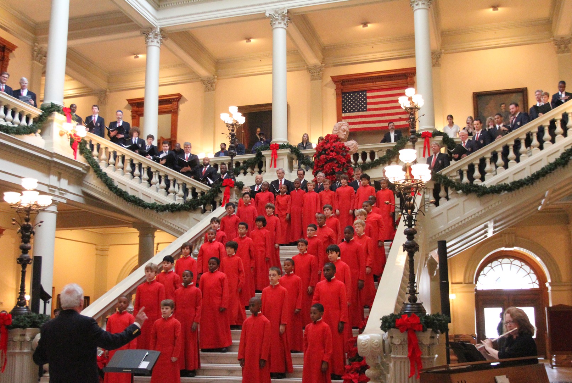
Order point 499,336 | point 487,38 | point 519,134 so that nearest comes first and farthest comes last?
point 499,336
point 519,134
point 487,38

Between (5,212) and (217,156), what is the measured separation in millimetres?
6411

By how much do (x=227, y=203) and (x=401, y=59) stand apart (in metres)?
10.9

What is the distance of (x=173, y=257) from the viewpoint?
1109 centimetres

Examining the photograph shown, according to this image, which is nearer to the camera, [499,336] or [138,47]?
[499,336]

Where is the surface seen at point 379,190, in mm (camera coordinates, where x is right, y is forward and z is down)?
(1871, 12312, -11)

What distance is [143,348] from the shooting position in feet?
29.8

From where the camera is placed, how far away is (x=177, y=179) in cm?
1530

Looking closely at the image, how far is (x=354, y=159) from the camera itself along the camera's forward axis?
15.9 meters

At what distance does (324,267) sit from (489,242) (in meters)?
11.6

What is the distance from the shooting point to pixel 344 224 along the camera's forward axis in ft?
40.3

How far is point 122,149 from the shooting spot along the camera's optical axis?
1512 cm

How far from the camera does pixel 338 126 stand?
1470cm

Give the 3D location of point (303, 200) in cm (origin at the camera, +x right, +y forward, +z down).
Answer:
(37, 1257, 18)

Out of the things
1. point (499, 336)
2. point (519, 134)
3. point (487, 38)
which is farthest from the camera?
point (487, 38)

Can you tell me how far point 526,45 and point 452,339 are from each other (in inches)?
385

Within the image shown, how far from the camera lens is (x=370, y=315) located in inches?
301

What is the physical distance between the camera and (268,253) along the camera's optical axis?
11055 millimetres

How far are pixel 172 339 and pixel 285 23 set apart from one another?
38.5ft

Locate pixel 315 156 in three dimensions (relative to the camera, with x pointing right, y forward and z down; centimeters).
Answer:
(67, 1384, -78)

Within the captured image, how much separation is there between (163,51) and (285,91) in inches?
255

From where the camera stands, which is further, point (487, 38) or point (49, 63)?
point (487, 38)

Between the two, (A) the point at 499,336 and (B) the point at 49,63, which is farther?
(B) the point at 49,63
